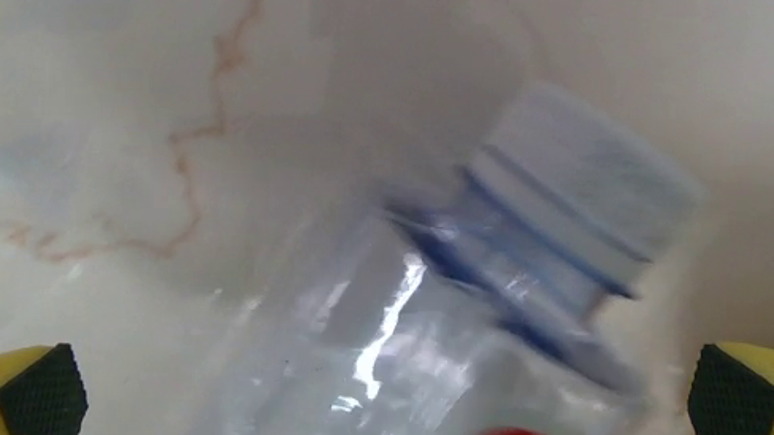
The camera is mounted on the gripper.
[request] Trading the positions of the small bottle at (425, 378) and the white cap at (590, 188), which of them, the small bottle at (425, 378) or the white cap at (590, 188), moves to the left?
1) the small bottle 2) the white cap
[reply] 2) the white cap
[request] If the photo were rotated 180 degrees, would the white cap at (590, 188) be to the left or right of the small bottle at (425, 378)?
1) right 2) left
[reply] 2) left
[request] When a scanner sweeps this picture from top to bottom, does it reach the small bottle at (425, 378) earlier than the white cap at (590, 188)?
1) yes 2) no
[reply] 2) no
